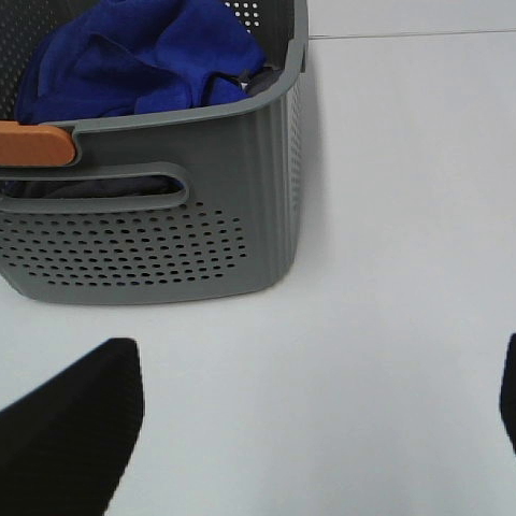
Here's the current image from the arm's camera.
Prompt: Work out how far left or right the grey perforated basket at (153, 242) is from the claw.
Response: The sideways correction needed to align the end effector with the grey perforated basket at (153, 242) is 10.9 cm left.

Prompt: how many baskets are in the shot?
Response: There is one basket.

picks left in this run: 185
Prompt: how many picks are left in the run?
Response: There are 185 picks left.

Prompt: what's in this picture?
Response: A grey perforated basket holding blue fabric sits on a white surface, with dark gripper fingers at the lower edges.

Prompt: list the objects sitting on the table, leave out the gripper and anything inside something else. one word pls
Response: Basket

